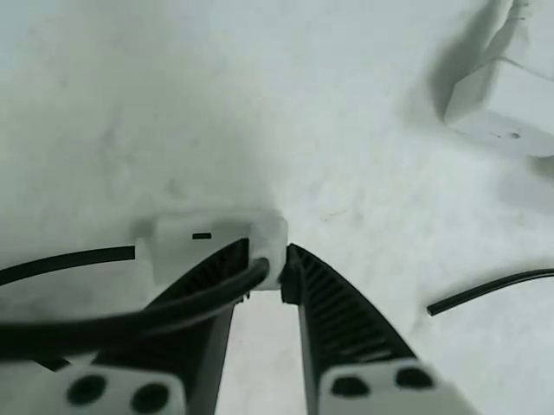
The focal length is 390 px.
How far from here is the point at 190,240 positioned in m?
0.161

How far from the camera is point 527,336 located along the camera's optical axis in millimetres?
171

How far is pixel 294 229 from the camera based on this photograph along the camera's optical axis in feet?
0.540

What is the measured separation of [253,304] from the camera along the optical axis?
0.163 metres

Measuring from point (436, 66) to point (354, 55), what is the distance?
0.036 metres

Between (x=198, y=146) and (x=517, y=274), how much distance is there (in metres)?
0.148

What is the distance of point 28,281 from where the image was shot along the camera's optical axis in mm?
157

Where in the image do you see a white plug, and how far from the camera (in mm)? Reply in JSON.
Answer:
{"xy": [209, 245], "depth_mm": 162}

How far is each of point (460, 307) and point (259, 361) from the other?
0.088 meters

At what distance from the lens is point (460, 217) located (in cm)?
17.0

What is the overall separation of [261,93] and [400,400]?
126 millimetres

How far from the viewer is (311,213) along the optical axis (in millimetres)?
165

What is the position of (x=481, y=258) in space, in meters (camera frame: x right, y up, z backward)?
(0.090, -0.025, -0.170)

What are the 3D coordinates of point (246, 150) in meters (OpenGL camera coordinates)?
(-0.011, 0.021, -0.164)

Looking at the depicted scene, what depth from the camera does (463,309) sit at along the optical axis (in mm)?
169
